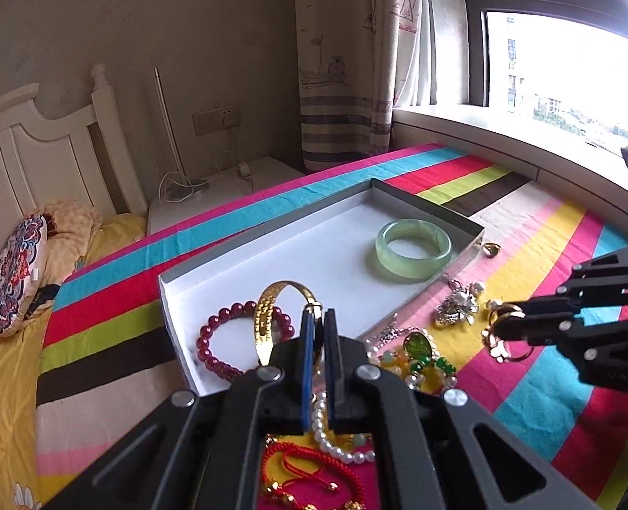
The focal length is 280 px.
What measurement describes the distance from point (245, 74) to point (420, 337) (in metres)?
1.053

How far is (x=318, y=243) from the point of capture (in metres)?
0.305

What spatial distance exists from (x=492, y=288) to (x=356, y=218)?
0.180m

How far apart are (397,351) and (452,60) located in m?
0.931

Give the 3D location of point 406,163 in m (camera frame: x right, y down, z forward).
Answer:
(0.172, -0.171, 0.484)

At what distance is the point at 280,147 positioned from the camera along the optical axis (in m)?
1.087

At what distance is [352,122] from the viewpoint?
2.600ft

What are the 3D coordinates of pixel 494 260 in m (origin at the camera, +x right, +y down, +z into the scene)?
(0.191, 0.006, 0.253)

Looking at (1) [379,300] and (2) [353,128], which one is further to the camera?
(2) [353,128]

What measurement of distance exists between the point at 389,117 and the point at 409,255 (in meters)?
0.489

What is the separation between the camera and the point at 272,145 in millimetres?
1070

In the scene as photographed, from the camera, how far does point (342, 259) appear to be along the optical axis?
28.0 centimetres

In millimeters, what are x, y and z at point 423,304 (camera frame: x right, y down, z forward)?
(92, 42, 220)

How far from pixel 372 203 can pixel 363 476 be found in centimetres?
31.5

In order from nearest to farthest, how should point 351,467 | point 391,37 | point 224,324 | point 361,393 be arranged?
point 361,393 < point 351,467 < point 224,324 < point 391,37

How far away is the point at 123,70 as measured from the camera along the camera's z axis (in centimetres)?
62.8

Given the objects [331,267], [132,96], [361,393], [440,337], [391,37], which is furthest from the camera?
[132,96]

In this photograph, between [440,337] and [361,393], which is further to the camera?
[440,337]

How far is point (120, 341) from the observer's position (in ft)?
0.728

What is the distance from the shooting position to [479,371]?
0.165 meters

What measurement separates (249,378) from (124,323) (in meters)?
0.245

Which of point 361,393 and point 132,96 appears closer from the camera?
point 361,393

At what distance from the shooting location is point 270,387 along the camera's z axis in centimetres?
7.6
